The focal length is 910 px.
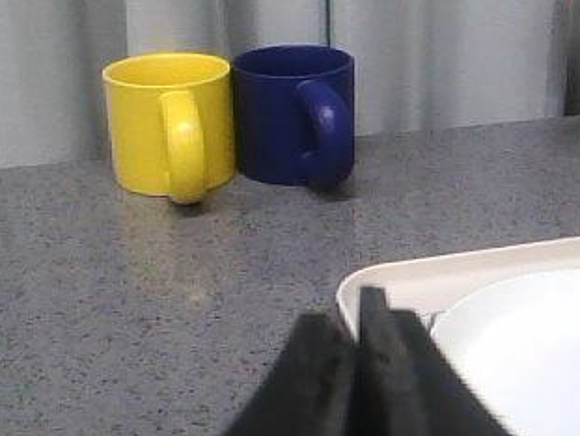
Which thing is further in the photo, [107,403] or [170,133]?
[170,133]

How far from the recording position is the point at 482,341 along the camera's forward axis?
44.4cm

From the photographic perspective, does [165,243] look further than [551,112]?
No

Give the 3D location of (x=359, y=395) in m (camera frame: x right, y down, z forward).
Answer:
(0.008, 0.021, 0.111)

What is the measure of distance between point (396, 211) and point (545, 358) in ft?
0.617

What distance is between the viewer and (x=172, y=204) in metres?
0.626

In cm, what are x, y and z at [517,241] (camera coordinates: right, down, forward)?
(13.9, 1.4, 55.4)

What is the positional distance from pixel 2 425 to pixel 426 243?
262 mm

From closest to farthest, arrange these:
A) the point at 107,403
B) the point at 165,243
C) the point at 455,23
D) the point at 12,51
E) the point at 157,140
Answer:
1. the point at 107,403
2. the point at 165,243
3. the point at 157,140
4. the point at 12,51
5. the point at 455,23

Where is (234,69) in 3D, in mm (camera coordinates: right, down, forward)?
(-39, -104, 642)

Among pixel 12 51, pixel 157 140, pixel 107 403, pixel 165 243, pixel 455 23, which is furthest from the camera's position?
pixel 455 23

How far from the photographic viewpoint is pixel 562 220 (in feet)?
1.885

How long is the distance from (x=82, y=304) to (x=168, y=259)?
0.063 m

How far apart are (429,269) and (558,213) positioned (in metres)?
0.126

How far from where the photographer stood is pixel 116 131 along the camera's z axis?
0.639 meters

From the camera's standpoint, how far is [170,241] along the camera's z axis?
1.889 feet

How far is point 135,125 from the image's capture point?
622 millimetres

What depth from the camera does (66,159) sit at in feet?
2.336

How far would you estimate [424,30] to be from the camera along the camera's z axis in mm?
728

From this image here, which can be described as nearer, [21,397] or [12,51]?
[21,397]

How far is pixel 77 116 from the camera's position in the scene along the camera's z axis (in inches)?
27.88

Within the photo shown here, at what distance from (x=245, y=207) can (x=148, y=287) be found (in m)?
0.116

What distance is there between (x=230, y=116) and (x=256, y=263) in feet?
0.467
